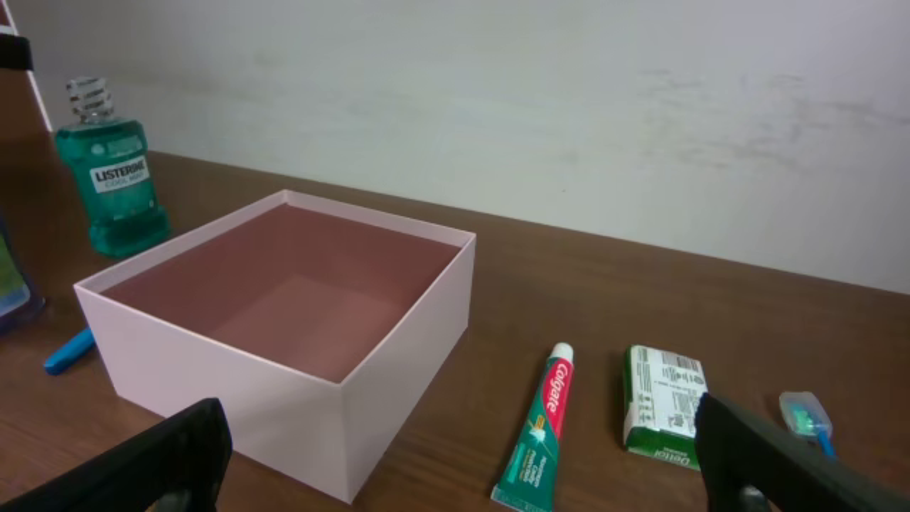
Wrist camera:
* **TCP lateral offset to the toothpaste tube at <522, 491>:** right: 1.6 in
* **the toothpaste tube at <522, 491> distance along gripper axis:** 4.4 in
